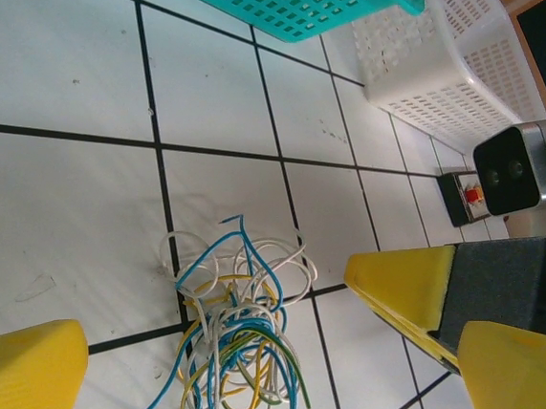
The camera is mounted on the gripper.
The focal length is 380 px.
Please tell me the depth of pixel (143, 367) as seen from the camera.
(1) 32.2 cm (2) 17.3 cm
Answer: 2
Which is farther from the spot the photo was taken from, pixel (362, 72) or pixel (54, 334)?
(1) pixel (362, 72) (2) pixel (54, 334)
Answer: 1
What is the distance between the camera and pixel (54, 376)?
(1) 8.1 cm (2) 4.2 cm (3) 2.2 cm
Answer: 1
